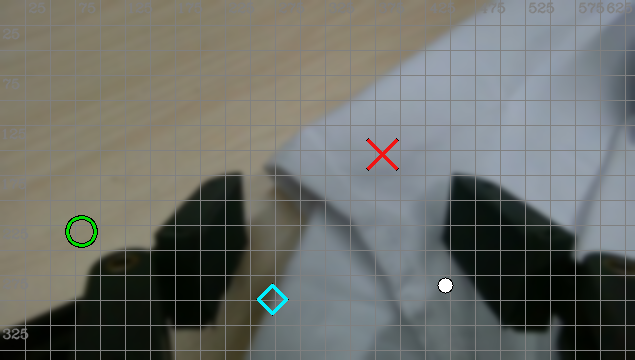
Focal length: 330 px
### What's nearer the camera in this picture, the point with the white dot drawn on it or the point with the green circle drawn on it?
the point with the white dot drawn on it

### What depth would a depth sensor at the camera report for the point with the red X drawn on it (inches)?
3.9 inches

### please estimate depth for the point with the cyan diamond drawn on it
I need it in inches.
3.7 inches

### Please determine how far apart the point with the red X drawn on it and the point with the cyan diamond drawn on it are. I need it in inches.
2.1 inches

